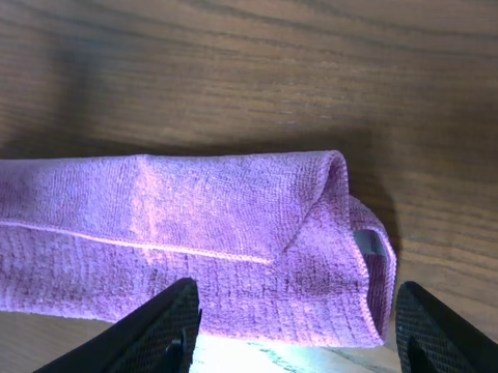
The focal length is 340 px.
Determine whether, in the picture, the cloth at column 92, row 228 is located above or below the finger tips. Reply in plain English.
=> In the picture, the cloth at column 92, row 228 is above the finger tips.
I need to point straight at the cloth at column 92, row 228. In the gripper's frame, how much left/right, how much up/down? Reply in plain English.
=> The sideways and vertical offset from the gripper's axis to the cloth at column 92, row 228 is 12.8 cm to the left and 4.1 cm down.
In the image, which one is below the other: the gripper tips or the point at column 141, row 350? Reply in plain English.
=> The point at column 141, row 350 appears below the gripper tips in the image.
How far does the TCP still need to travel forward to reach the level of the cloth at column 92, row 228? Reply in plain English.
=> Measured along the approach axis, the fingertips are short of the cloth at column 92, row 228 by 10.7 cm.
